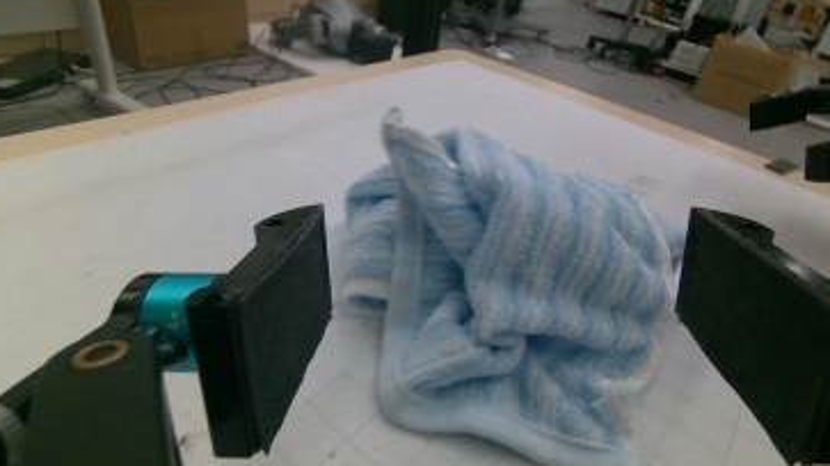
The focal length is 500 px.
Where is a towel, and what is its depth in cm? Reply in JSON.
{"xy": [508, 282], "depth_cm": 20.6}
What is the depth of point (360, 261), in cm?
23.2
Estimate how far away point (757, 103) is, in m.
0.37
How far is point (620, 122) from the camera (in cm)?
53.7
